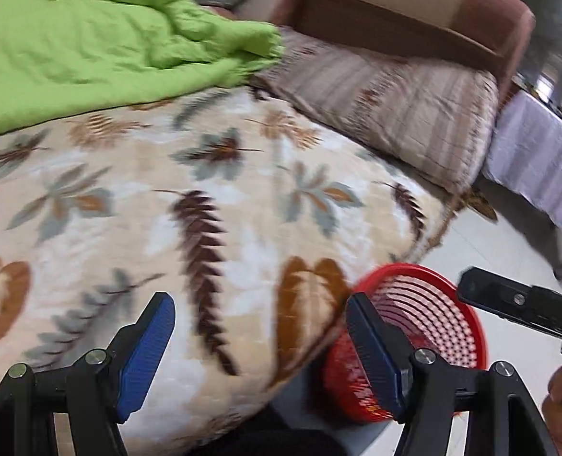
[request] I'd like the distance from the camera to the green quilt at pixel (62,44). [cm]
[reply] 42.0cm
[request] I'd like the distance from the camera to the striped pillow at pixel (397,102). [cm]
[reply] 56.9cm
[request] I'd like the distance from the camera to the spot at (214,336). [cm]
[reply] 25.0cm
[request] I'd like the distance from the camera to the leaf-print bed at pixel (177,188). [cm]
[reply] 37.1cm
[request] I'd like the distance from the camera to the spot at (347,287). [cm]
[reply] 34.0cm
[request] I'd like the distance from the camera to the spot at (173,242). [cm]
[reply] 30.5cm
